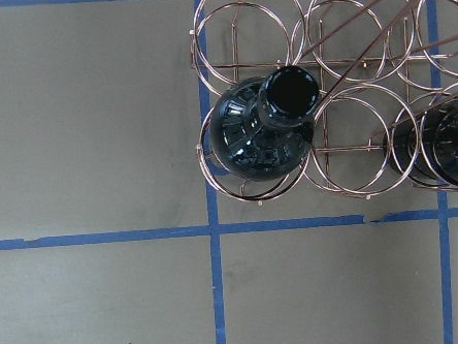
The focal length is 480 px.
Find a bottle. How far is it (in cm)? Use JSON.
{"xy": [268, 120], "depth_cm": 24.2}
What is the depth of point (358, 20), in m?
0.479
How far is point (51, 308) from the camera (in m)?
0.477
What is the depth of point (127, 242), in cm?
47.8
